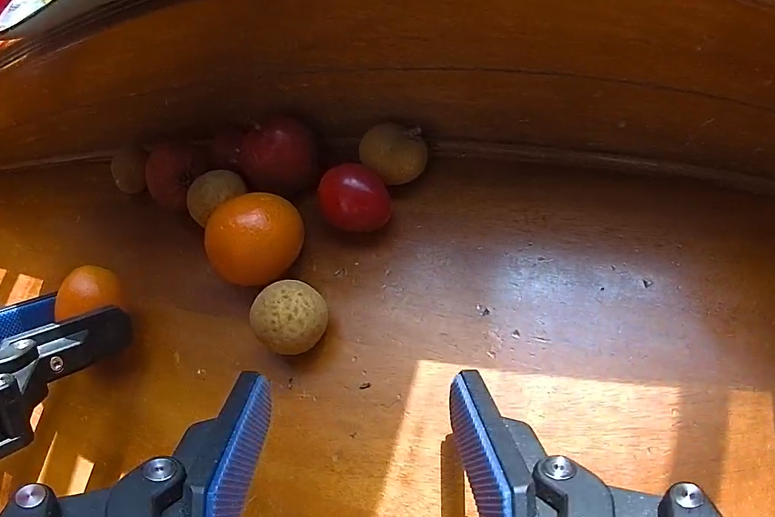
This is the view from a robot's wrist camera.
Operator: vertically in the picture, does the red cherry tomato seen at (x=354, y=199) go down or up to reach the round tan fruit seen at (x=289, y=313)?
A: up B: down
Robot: B
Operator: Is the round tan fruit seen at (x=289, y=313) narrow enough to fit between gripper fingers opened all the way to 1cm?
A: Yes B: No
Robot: B
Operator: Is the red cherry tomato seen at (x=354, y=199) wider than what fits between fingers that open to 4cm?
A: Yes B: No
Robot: B
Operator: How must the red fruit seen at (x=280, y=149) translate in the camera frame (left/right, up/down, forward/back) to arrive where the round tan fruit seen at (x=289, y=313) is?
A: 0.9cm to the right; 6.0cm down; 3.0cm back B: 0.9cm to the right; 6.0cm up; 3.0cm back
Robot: A
